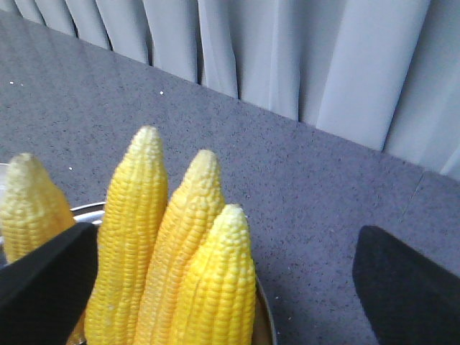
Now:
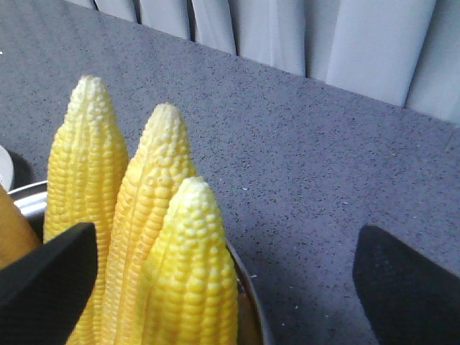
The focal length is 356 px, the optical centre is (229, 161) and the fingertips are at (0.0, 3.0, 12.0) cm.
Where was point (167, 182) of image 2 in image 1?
[205, 207]
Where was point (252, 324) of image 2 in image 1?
[262, 318]
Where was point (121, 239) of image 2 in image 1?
[165, 249]
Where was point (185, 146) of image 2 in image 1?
[219, 182]
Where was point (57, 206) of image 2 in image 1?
[114, 223]
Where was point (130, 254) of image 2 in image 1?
[172, 260]
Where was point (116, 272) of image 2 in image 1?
[159, 276]
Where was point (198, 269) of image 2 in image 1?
[233, 268]
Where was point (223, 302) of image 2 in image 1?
[248, 293]
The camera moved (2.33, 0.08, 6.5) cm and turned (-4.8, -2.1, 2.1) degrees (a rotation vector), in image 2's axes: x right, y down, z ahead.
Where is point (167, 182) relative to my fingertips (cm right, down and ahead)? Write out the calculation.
Same point in image 1: (205, 207)
Lens distortion: small
With the camera's turn undone = (205, 207) rotated by (4.8, 2.1, -2.1) degrees = (219, 177)
Disparity in x = 219 − 167 = 52 px
Pixels from centre = 219 − 229 = -10 px
Depth = (focal length × move right − pixels from centre × move ahead) ÷ disparity = (356 × 2.33 − (-10) × 6.5) ÷ 52 = (829.48 − (-65)) ÷ 52 = 894.48 ÷ 52 = 17.2 cm
Right of the camera = (x − centre x) × depth ÷ focal length = (167 − 229) × 17.2 ÷ 356 = -3.0 cm
Down from the camera = (y − centre y) × depth ÷ focal length = (182 − 161) × 17.2 ÷ 356 = 1.0 cm
From the fingertips = (right, down, depth) − fingertips = (-3.0, 1.0, 17.2) − (0.0, 3.0, 12.0) = (-3.0, -2.0, 5.2) cm
Is that point where the fingertips would close? no
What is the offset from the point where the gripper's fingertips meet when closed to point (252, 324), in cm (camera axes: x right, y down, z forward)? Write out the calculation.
Same point in image 1: (262, 318)
Lens distortion: small
With the camera's turn undone = (262, 318) rotated by (4.8, 2.1, -2.1) degrees = (279, 283)
Disparity in y = 283 − 324 = -41 px
Pixels from centre = 283 − 161 = 122 px
Depth = (focal length × move down − pixels from centre × move ahead) ÷ disparity = (356 × 0.08 − 122 × 6.5) ÷ (-41) = (28.48 − 793) ÷ (-41) = -764.52 ÷ (-41) = 18.6 cm
Right of the camera = (x − centre x) × depth ÷ focal length = (252 − 229) × 18.6 ÷ 356 = 1.2 cm
Down from the camera = (y − centre y) × depth ÷ focal length = (324 − 161) × 18.6 ÷ 356 = 8.5 cm
From the fingertips = (right, down, depth) − fingertips = (1.2, 8.5, 18.6) − (0.0, 3.0, 12.0) = (1.2, 5.5, 6.6) cm
Is that point where the fingertips would close? no
